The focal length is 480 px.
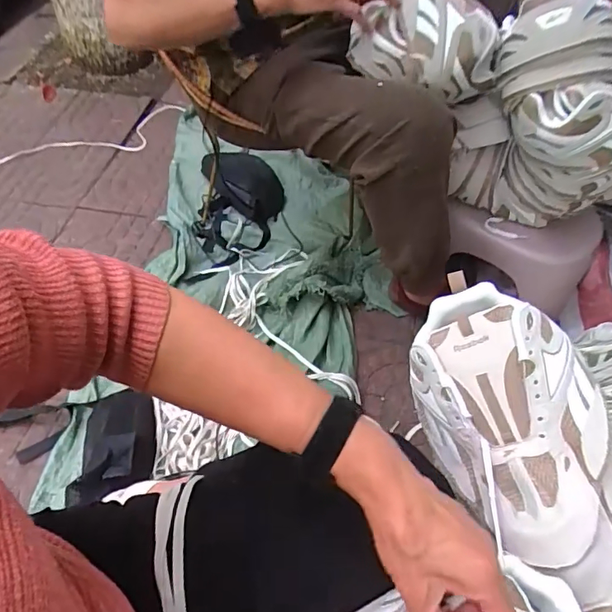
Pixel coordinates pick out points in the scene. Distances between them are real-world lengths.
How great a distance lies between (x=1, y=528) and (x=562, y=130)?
664 mm

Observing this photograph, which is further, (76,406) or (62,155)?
(62,155)

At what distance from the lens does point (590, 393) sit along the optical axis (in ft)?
1.34

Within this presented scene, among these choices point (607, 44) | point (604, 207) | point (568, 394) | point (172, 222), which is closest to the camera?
point (568, 394)

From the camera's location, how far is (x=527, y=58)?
1.914 feet

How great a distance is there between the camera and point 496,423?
1.372ft

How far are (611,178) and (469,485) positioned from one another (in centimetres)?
49.5

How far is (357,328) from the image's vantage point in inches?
38.12

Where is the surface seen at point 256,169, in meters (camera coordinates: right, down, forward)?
(-0.122, -0.340, 1.186)

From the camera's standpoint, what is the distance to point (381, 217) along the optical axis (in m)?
0.70

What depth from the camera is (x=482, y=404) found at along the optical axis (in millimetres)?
425

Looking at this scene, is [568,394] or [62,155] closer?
[568,394]

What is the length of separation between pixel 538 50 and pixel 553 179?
170 millimetres

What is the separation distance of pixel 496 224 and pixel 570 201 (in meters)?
0.16

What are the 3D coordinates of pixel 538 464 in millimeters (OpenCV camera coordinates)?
(190, 129, 390)

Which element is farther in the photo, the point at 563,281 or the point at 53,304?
the point at 563,281

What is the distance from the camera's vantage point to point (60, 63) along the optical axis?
53.89 inches

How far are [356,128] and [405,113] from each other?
0.09 metres

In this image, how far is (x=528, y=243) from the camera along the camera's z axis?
83.6 centimetres

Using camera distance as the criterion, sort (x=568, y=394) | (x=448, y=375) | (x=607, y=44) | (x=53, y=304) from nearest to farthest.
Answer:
1. (x=53, y=304)
2. (x=568, y=394)
3. (x=448, y=375)
4. (x=607, y=44)

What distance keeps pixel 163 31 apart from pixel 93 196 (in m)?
0.77

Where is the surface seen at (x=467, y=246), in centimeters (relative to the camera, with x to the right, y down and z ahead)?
(29.5, -10.8, 87.1)

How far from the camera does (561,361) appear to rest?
0.41 meters
